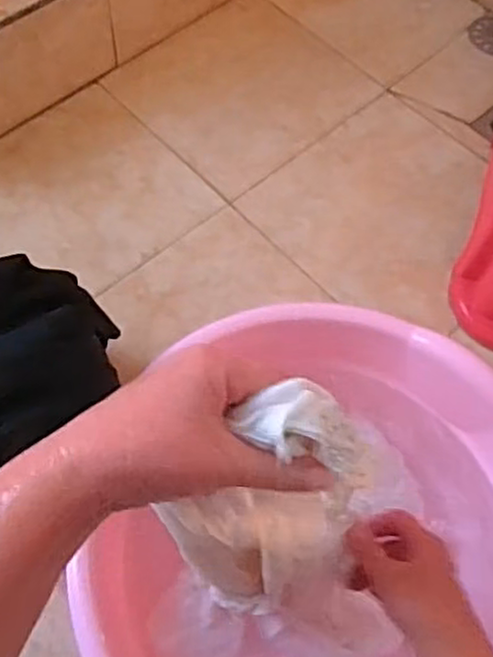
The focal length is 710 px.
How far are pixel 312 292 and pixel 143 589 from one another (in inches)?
14.60

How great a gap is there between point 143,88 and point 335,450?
0.735 metres

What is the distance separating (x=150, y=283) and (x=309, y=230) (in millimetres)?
203

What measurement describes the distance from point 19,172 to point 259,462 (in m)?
0.671

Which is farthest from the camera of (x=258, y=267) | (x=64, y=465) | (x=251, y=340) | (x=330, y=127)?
(x=330, y=127)

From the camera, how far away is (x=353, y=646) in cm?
58.3

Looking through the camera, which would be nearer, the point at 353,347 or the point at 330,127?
the point at 353,347

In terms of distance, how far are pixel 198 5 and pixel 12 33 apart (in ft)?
1.003

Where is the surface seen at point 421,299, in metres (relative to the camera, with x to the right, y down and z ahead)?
(0.199, -0.037, 0.823)

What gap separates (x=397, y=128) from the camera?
0.927 m

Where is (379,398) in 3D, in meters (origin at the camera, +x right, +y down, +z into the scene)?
(0.122, 0.062, 0.675)

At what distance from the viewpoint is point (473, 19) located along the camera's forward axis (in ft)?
3.329

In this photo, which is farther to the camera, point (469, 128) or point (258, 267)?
point (469, 128)

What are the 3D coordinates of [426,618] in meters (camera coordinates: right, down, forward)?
(0.105, 0.169, 0.443)

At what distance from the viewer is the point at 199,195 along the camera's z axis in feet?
2.849

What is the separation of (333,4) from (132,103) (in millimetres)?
342

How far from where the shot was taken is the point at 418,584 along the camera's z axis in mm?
460

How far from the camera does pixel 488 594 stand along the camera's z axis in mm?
629

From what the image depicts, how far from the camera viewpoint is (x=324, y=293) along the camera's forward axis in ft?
2.664

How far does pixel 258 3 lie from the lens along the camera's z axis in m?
1.010

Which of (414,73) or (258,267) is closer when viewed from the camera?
(258,267)

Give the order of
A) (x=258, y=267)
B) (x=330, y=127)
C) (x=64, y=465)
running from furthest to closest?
(x=330, y=127)
(x=258, y=267)
(x=64, y=465)

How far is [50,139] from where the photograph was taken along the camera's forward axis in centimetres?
87.6
